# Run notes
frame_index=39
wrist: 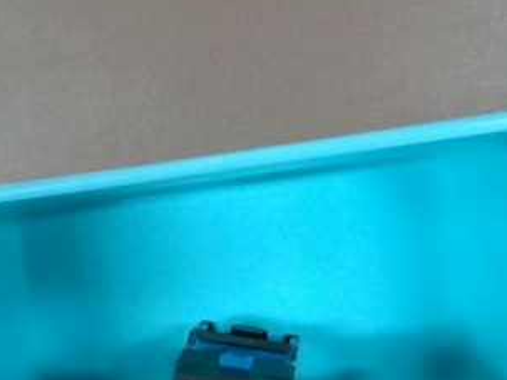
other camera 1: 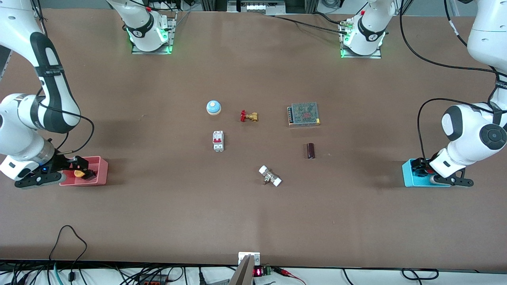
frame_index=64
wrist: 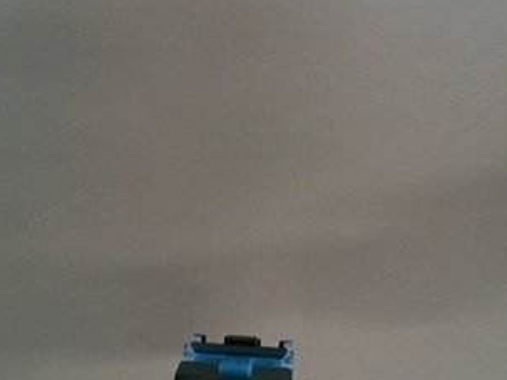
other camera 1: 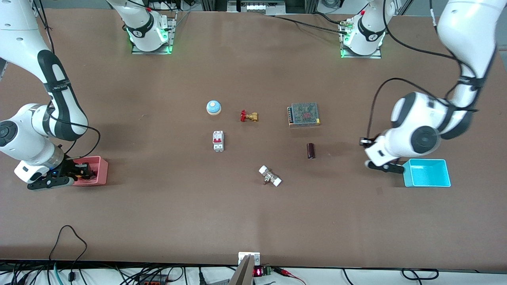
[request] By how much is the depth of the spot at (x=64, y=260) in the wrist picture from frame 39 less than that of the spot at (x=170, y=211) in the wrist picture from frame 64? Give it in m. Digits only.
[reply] 0.038
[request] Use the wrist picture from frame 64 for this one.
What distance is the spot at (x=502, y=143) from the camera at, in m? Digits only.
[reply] 0.225
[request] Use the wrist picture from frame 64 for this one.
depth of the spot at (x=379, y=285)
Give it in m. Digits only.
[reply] 0.248
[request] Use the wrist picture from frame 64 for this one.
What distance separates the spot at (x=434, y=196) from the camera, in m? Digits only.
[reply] 0.233
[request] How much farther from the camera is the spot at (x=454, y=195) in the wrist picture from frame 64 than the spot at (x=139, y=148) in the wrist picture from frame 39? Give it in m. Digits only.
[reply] 0.037
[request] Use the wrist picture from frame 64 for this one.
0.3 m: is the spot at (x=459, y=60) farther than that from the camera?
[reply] No.
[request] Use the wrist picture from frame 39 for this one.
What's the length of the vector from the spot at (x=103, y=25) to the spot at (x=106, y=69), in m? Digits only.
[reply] 0.013
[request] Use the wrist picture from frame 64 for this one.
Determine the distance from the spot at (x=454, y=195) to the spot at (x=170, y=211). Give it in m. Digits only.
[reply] 0.103
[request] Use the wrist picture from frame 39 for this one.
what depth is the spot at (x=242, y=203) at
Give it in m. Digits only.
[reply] 0.192
